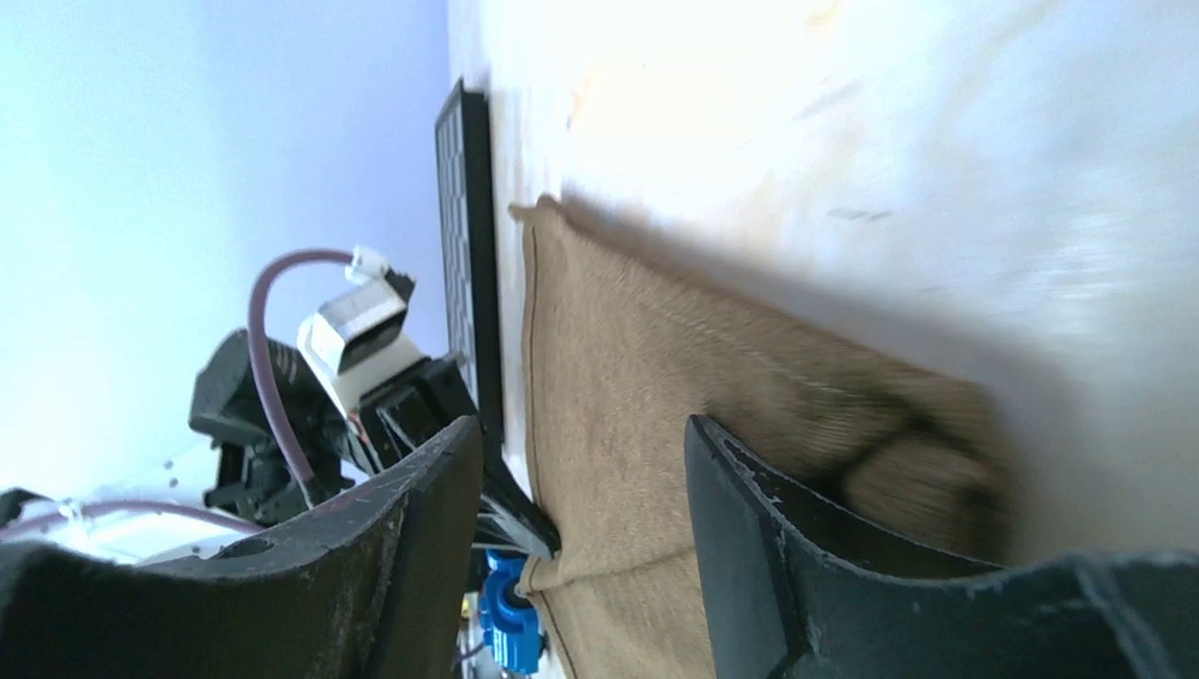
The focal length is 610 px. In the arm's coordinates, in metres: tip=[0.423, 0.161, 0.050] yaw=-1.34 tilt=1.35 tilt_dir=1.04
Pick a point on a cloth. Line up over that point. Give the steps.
Cloth: at (655, 350)
Where the gripper would land: (708, 417)
Offset right in the picture ≈ -0.029 m
Offset up in the picture ≈ 0.014 m
Picture right, in the arm's axes = (cos(yaw), sin(yaw)) = (cos(-1.34), sin(-1.34)) = (0.229, -0.973)
Picture up, in the arm's axes = (-sin(yaw), cos(yaw)) = (0.973, 0.229)
Move = offset right × picture right + offset up × picture up = -0.029 × (0.229, -0.973) + 0.014 × (0.973, 0.229) = (0.007, 0.031) m
Goal = tip + move = (0.423, 0.161) + (0.007, 0.031) = (0.430, 0.192) m
Length of the move = √(0.007² + 0.031²) = 0.032 m
Lined up to begin with (within 0.02 m)? 0.032 ≥ 0.02, so no
